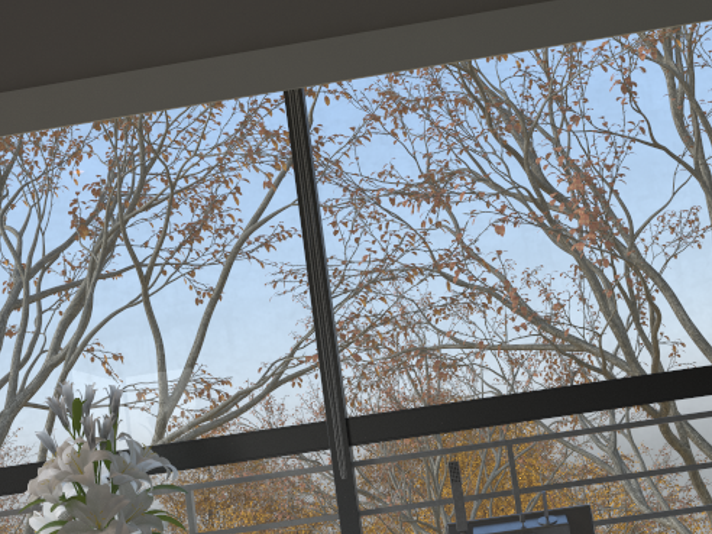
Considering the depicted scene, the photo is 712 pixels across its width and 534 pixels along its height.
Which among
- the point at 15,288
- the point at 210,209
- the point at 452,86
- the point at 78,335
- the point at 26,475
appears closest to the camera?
the point at 26,475

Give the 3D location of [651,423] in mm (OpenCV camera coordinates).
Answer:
(1644, 868, 7052)

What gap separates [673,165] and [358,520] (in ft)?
9.21

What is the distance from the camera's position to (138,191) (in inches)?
720

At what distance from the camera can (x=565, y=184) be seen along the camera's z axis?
6098 mm

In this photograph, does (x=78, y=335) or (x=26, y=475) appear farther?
(x=78, y=335)

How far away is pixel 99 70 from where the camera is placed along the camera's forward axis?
4387 mm

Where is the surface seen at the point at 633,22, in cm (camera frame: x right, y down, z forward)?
(90, -79, 418)

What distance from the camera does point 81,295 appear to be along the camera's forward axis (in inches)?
691

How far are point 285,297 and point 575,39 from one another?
2.43 m

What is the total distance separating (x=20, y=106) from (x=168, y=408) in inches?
491

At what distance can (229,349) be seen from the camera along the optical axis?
241 inches

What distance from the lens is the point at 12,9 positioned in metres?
4.46

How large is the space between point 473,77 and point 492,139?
1107 centimetres

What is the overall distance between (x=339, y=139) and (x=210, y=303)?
31.2 ft

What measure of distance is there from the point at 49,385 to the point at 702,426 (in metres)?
3.16

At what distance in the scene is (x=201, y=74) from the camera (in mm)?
4325

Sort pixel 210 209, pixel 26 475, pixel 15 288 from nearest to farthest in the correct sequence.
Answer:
pixel 26 475 → pixel 210 209 → pixel 15 288

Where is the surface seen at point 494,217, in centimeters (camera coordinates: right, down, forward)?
(66, -23, 608)

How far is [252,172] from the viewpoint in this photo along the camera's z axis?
6.42m

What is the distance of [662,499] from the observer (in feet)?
60.1

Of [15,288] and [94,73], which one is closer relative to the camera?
[94,73]

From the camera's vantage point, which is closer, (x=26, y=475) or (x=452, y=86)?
(x=26, y=475)
